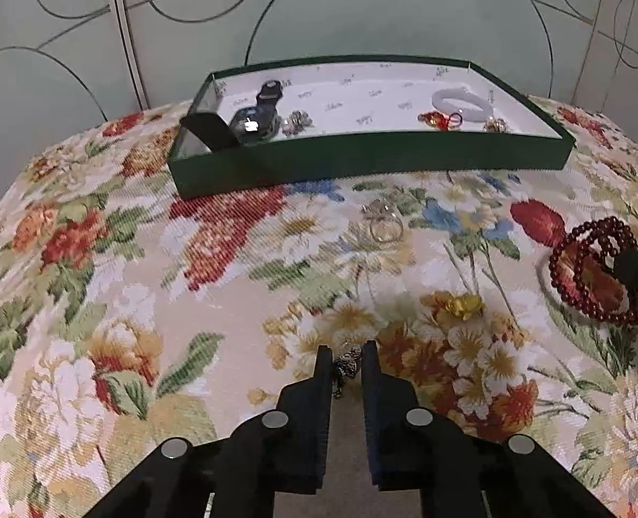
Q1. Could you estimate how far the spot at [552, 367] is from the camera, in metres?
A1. 0.126

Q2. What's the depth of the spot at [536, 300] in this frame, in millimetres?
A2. 152

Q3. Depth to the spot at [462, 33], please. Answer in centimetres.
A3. 35.3

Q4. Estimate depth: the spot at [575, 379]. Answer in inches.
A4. 4.7

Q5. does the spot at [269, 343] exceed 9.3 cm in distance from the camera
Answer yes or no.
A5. yes

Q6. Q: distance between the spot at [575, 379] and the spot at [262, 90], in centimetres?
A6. 38.4

